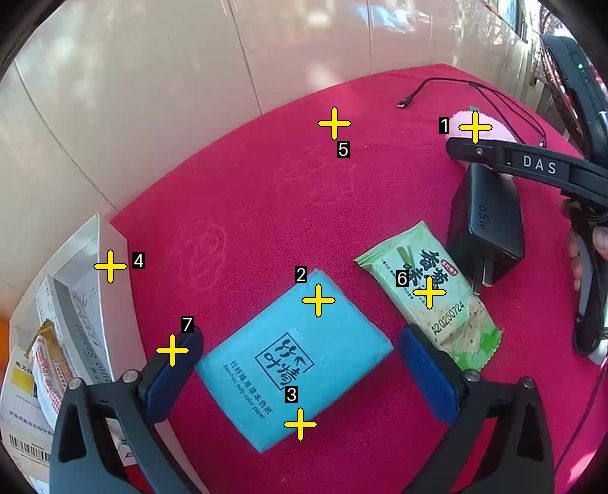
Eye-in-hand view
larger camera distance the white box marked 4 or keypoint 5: keypoint 5
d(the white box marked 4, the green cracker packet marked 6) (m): 0.202
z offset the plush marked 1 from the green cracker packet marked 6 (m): 0.022
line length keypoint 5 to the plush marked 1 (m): 0.135
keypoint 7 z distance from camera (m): 0.080
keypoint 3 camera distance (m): 0.076
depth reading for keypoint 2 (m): 0.099
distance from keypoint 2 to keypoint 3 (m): 0.054
